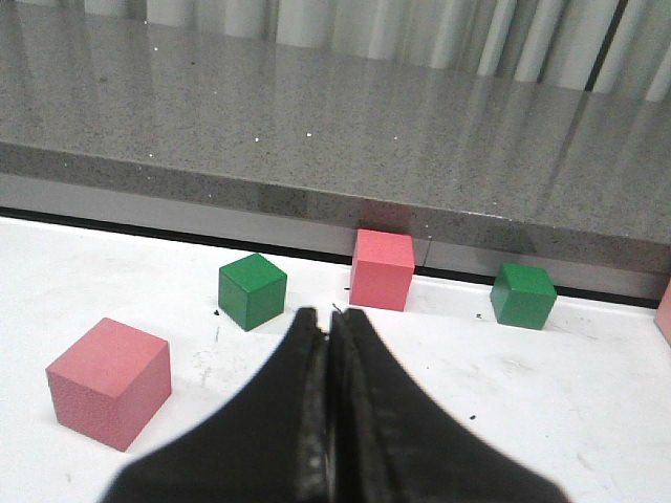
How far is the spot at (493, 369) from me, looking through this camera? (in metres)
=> 0.495 meters
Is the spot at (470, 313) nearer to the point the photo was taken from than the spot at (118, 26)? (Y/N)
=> Y
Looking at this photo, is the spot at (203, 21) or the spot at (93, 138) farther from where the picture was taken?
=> the spot at (203, 21)
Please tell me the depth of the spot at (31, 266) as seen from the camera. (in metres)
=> 0.529 meters
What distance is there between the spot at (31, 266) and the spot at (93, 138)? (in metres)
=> 0.154 meters
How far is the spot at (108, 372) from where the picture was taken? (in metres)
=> 0.360 meters
